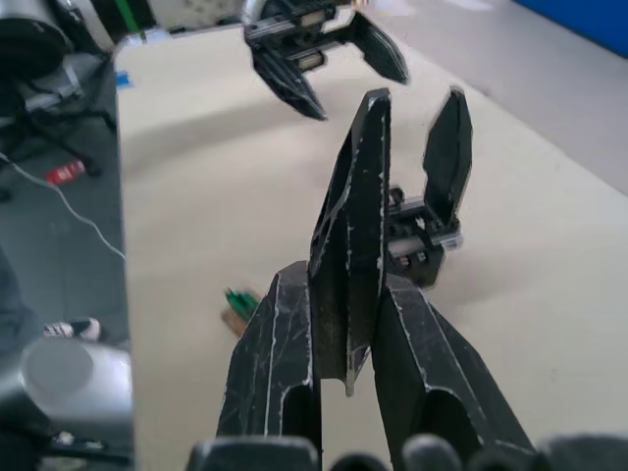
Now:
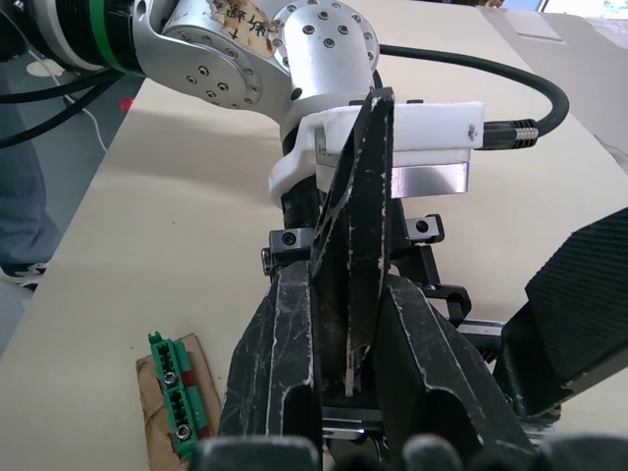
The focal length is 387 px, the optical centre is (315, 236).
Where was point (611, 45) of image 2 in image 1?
[461, 16]
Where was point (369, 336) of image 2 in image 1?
on the gripper
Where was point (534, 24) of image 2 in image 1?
[401, 16]
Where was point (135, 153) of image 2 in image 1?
[157, 206]
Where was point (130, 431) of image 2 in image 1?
hidden
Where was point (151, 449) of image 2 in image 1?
hidden
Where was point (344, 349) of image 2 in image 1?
on the gripper
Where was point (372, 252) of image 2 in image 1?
on the gripper
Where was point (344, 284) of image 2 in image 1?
on the gripper
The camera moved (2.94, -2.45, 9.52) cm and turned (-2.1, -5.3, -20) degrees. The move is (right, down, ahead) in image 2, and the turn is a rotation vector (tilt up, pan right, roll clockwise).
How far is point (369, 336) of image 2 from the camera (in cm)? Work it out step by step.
Same point in image 1: it moves with the camera, so can't triangulate
Depth by eye ≈ 7.9 cm
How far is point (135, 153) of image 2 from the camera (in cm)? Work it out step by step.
Same point in image 1: (157, 206)
Lens distortion: small
Without the rotation = (157, 206) rotated by (2.1, 5.3, 20) degrees = (217, 148)
Disparity in x = 217 − 135 = 82 px
Pixels from centre = 217 − 315 = -98 px
Depth = (focal length × move right − pixels from centre × move ahead) / disparity = (387 × 2.94 − (-98) × 9.52) / 82 = (1137.78 − (-932.96)) / 82 = 2070.74 / 82 = 25.3 cm
